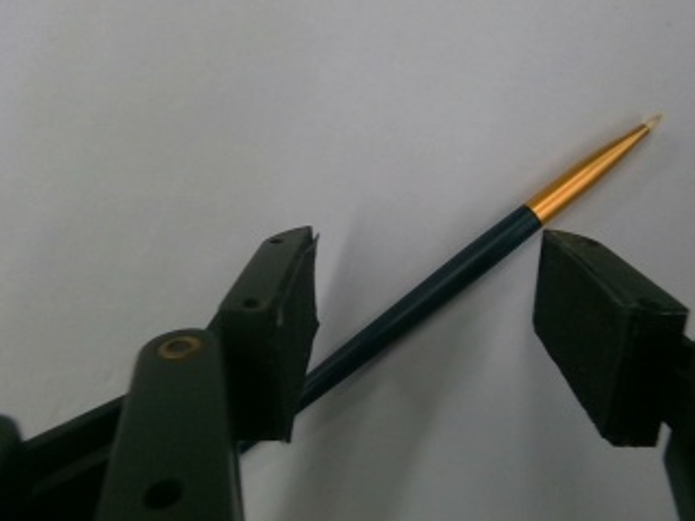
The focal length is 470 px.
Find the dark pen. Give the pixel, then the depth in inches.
431,298, 4.8 inches

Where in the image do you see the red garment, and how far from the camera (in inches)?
I'd need a view that shows the red garment, and this one doesn't.

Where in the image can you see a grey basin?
I don't see a grey basin.

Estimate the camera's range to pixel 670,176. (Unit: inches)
4.7 inches.

